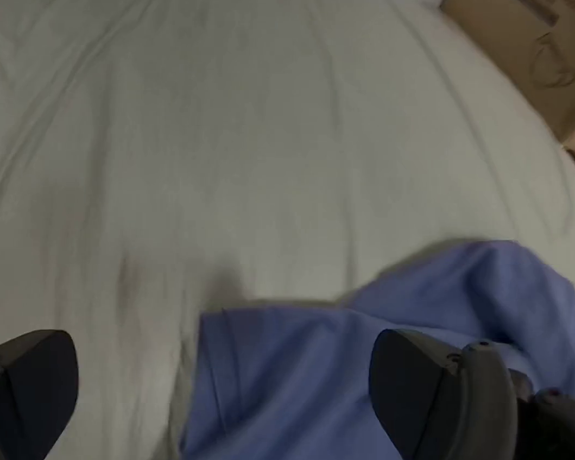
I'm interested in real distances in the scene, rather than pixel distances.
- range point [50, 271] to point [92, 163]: 3 inches.
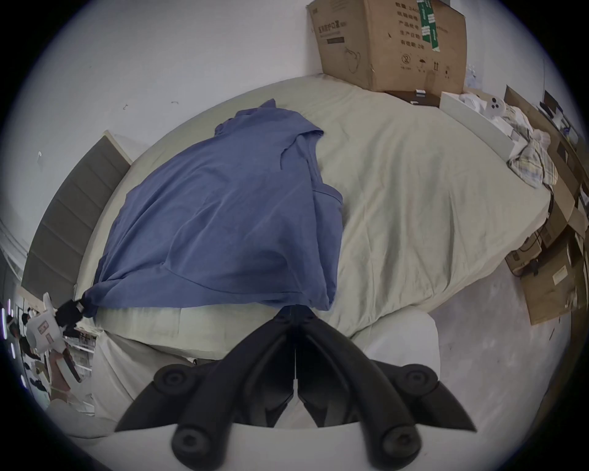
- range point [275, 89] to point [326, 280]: 34 inches.
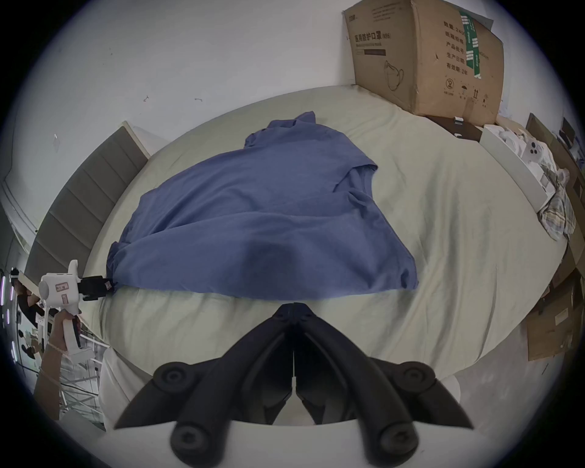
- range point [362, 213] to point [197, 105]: 45 inches.
